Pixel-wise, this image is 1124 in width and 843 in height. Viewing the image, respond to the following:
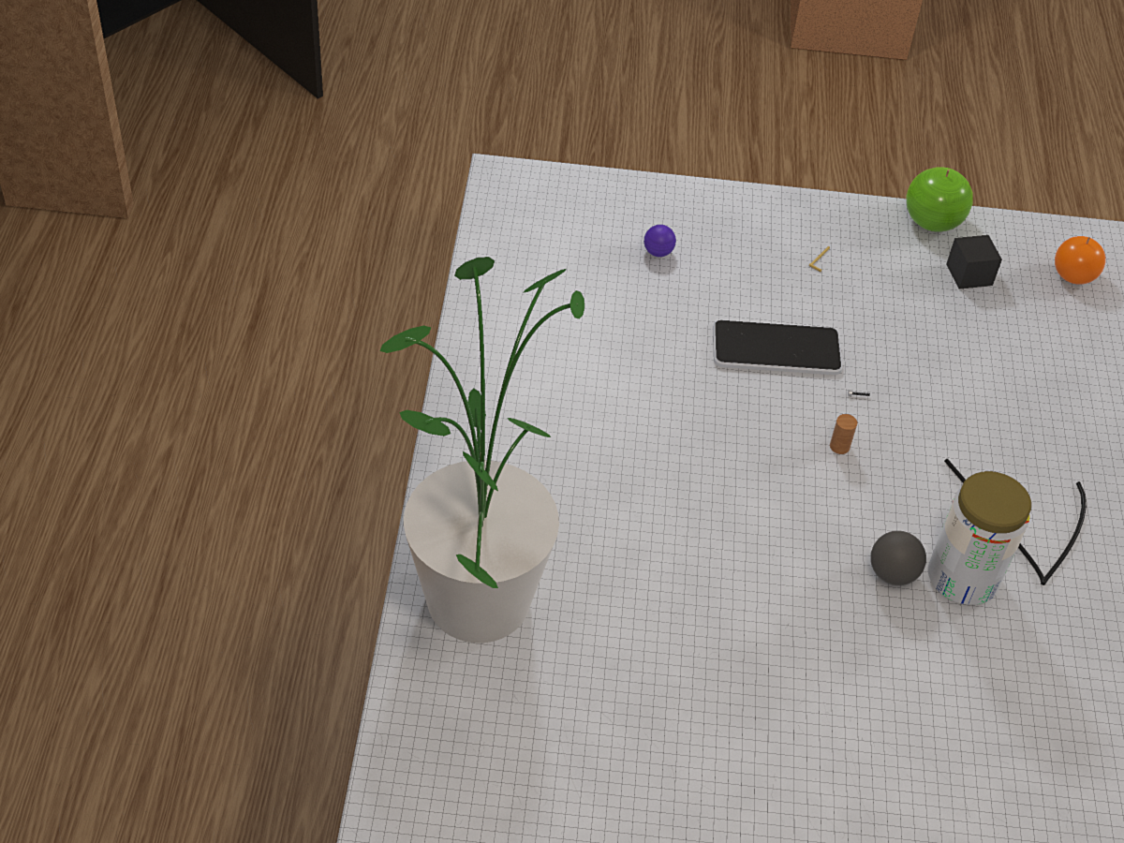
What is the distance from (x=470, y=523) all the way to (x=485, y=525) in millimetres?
14

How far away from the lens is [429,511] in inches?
60.99

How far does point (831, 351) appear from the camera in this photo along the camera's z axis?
1.897m

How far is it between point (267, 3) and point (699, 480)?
183.7cm

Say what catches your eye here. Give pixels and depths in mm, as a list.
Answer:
- cylinder [843,434]: 1779 mm

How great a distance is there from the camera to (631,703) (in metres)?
1.578

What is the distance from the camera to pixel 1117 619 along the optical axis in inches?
66.09

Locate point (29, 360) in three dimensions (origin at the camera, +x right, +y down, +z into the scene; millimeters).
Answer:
(-898, -103, 2737)

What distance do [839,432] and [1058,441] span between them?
0.264 metres

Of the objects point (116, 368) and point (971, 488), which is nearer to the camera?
point (971, 488)

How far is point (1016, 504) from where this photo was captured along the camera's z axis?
5.232ft

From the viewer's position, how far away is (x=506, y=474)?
1585 mm

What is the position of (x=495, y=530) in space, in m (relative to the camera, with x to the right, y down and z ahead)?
(-0.064, 0.103, 1.539)

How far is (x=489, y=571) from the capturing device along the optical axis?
1.507 meters

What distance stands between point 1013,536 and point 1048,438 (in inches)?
11.21

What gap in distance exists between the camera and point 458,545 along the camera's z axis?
1525 mm

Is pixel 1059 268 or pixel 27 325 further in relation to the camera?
pixel 27 325

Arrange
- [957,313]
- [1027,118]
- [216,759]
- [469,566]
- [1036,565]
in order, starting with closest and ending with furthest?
1. [469,566]
2. [1036,565]
3. [957,313]
4. [216,759]
5. [1027,118]
